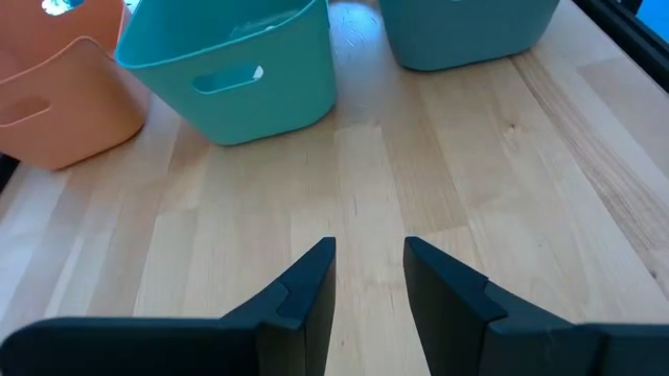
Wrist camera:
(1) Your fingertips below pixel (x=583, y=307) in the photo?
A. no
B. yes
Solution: A
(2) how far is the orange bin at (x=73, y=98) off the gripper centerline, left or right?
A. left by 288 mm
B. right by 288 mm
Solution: A
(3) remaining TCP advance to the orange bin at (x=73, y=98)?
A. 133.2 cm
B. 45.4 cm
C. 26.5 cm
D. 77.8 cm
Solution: C
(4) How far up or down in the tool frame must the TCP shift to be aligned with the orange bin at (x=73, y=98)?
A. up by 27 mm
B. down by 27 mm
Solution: A
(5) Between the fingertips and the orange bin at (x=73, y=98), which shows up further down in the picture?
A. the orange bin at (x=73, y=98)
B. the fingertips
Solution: B
